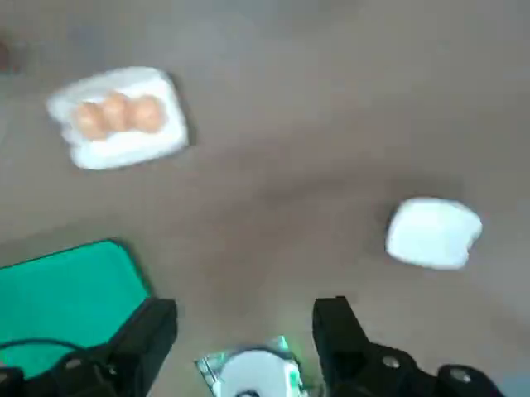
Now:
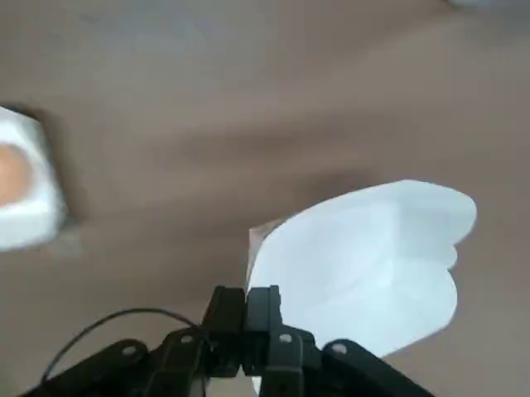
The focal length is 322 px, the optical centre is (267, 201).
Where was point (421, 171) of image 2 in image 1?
[413, 82]
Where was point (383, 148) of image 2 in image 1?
[383, 69]
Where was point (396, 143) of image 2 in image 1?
[392, 64]
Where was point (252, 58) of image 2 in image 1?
[292, 22]
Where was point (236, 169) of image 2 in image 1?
[289, 97]
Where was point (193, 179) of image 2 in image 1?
[262, 106]
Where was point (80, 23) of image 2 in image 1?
[191, 18]
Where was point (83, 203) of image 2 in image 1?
[197, 131]
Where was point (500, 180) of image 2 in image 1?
[472, 81]
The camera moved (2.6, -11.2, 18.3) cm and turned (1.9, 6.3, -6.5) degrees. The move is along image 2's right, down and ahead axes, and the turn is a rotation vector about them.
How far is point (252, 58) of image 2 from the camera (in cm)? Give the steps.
Match in image 1: (292, 22)
Lens distortion: small
With the camera's turn undone = (292, 22) rotated by (-1.9, -6.3, 6.5) degrees = (276, 39)
Parallax in x = 276 − 252 = 24 px
Pixels from centre = 276 − 267 = 9 px
Depth = (focal length × move right − pixels from centre × move ahead) / parallax = (322 × 2.6 − 9 × 18.3) / 24 = (837.2 − 164.7) / 24 = 672.5 / 24 = 28.0 cm
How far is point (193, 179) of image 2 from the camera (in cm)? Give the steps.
Match in image 1: (262, 106)
Lens distortion: small
With the camera's turn undone = (262, 106) rotated by (-1.9, -6.3, 6.5) degrees = (237, 115)
Parallax in y = 115 − 179 = -64 px
Pixels from centre = 115 − 201 = -86 px
Depth = (focal length × move down − pixels from centre × move ahead) / parallax = (322 × (-11.2) − (-86) × 18.3) / (-64) = (-3606.4 − (-1573.8)) / (-64) = -2032.6 / (-64) = 31.8 cm
